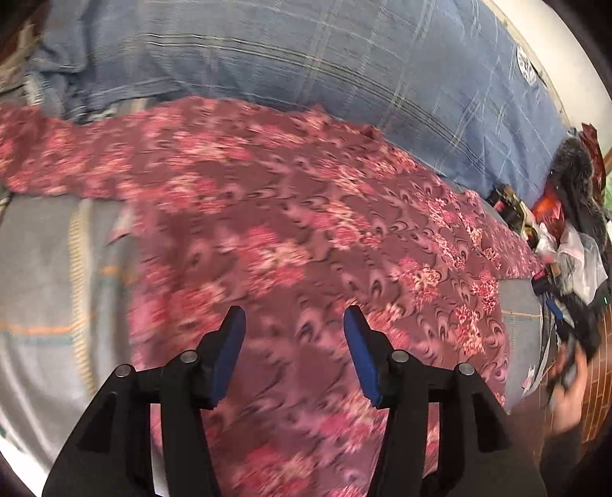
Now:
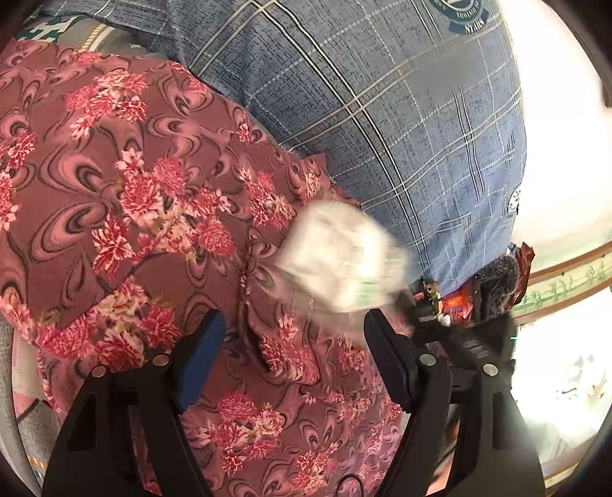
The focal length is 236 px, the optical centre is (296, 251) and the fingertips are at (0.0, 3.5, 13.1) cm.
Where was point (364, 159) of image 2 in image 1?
[352, 91]
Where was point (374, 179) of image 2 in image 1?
[370, 102]
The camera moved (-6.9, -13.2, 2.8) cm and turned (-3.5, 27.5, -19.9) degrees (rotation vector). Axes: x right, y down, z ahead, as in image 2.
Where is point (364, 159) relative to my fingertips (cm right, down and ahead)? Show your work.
In image 1: (352, 91)
Lens distortion: too large to triangulate
Estimated depth ~ 28.7 cm
Right of the camera ~ 9.1 cm
Down from the camera ~ -12.2 cm
Offset = (right, down, depth) - fingertips = (9.1, -12.2, 28.7) - (0.0, 3.5, 13.1) = (9.1, -15.7, 15.6) cm
Is that point where the fingertips would close? no
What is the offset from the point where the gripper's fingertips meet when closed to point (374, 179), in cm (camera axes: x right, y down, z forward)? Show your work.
In image 1: (370, 102)
Lens distortion: too large to triangulate
Estimated depth ~ 31.5 cm
Right of the camera ~ 11.3 cm
Down from the camera ~ -10.4 cm
Offset = (right, down, depth) - fingertips = (11.3, -10.4, 31.5) - (0.0, 3.5, 13.1) = (11.3, -13.9, 18.4) cm
Is that point where the fingertips would close? no
